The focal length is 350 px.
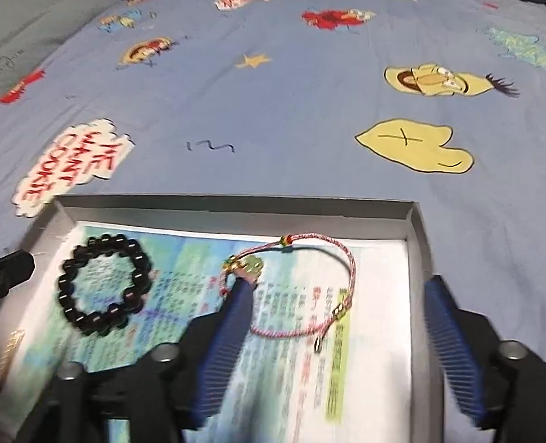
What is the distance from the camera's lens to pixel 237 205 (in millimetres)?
218

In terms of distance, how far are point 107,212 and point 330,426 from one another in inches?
8.65

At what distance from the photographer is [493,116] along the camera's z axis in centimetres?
28.2

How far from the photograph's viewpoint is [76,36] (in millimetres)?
684

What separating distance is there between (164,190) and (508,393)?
0.912 ft

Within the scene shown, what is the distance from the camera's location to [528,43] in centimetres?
39.9

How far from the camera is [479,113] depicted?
0.942 ft

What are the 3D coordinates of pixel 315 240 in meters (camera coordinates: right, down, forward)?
(0.027, 0.012, 0.219)

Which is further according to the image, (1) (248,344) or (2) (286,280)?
(2) (286,280)

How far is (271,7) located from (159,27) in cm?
23.9

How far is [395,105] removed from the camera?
12.37 inches

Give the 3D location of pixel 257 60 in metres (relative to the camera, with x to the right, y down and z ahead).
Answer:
(-0.028, -0.217, 0.436)

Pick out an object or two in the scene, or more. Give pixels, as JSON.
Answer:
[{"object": "pink cord bracelet", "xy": [306, 286]}]

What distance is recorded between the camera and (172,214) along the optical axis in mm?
237

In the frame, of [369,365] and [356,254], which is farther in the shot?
[356,254]

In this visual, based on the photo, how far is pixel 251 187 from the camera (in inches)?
10.53

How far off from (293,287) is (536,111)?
1.043ft

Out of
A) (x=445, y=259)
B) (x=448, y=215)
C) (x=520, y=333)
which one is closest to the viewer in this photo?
(x=520, y=333)
